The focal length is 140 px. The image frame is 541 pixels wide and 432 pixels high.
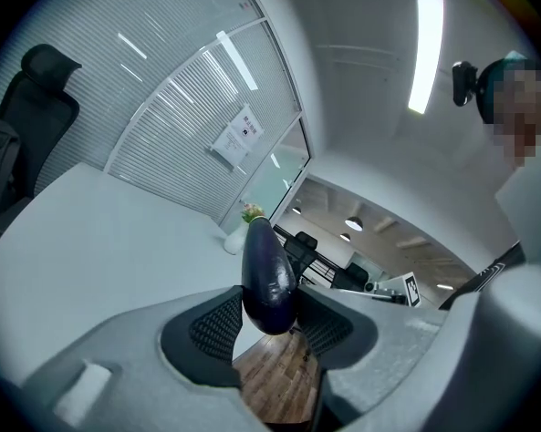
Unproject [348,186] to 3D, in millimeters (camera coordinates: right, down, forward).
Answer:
(1293, -503, 2089)

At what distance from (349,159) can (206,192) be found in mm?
2434

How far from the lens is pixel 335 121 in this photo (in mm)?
2265

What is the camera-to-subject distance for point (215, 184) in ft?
3.934

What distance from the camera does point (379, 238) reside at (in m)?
5.351

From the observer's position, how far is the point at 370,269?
5.550m

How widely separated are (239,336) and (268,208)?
1.954 m

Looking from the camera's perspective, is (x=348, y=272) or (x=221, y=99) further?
(x=348, y=272)

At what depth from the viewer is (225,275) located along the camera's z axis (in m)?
0.531

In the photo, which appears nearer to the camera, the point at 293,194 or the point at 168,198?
the point at 168,198

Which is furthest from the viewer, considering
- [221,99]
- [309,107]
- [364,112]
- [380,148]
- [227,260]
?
[380,148]

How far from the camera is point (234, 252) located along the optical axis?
2.515 feet

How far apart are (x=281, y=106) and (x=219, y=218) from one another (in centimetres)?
140.1

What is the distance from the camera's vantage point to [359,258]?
19.212 ft

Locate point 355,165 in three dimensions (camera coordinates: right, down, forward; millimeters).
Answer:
(1513, -919, 2151)

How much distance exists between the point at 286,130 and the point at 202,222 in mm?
1401

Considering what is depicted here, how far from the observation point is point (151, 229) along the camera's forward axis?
1.533ft

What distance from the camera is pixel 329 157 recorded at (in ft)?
7.903

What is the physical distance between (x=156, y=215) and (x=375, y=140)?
3432mm

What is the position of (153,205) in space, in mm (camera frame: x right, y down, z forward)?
(-657, -62, 645)

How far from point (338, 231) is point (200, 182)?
595.3 centimetres

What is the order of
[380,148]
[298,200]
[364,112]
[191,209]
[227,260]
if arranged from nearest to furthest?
[227,260]
[191,209]
[364,112]
[380,148]
[298,200]

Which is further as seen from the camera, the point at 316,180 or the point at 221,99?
the point at 316,180
